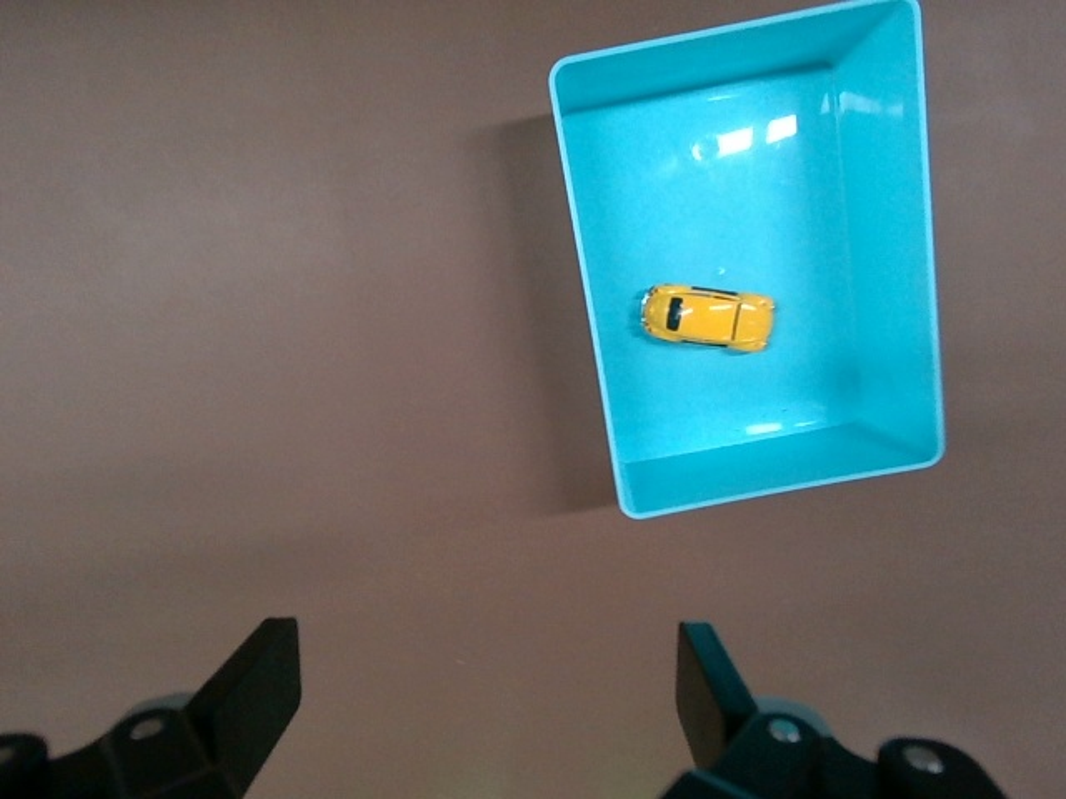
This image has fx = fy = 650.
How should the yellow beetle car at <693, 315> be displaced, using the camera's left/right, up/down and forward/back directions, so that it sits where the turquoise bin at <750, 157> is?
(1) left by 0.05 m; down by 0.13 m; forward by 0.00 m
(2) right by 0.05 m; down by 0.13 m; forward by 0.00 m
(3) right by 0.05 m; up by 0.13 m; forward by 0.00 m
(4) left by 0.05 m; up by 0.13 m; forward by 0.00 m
3
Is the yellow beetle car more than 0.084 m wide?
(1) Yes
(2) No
2
